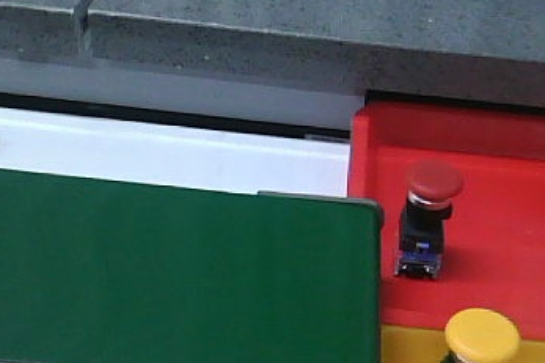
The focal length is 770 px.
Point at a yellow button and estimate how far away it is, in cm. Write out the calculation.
Location: (482, 337)
Opposite edges: (457, 314), (505, 361)
Apparent size = sqrt((505 - 457)^2 + (361 - 314)^2) = 67 px
Physical size: about 3.5 cm
Distance = focal length * physical size / apparent size = 770 * 3.5 / 67 = 40.2 cm
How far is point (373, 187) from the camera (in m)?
0.593
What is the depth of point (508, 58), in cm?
58.0
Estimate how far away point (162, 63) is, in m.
0.611
